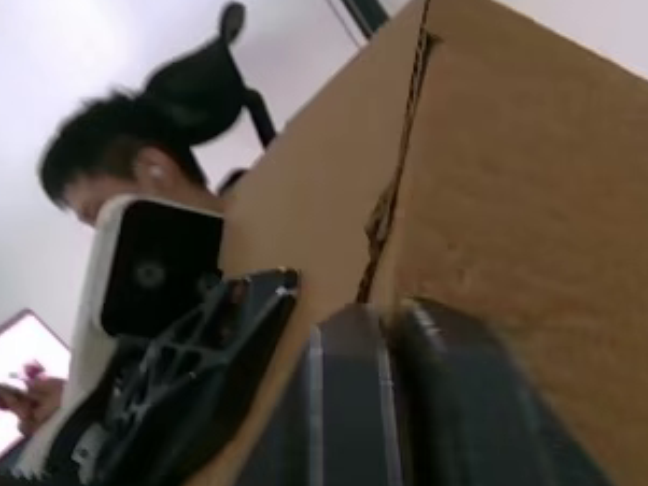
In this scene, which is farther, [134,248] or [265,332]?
[134,248]

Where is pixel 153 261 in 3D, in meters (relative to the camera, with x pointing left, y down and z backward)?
(0.047, 0.005, -0.237)

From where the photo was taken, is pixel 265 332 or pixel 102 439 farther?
pixel 102 439

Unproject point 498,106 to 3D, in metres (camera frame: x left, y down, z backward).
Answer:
(-0.025, -0.019, -0.119)

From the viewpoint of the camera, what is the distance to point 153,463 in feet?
0.563

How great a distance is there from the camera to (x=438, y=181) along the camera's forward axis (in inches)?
4.39

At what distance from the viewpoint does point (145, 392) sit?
174 mm

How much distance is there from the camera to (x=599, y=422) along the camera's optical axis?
11.0 cm

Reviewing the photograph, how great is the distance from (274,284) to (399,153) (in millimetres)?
39

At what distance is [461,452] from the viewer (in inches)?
2.66

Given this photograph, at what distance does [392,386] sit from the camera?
7.5 cm

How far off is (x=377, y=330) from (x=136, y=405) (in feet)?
0.322

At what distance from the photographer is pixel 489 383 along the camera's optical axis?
0.247 ft

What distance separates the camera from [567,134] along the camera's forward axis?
122 millimetres
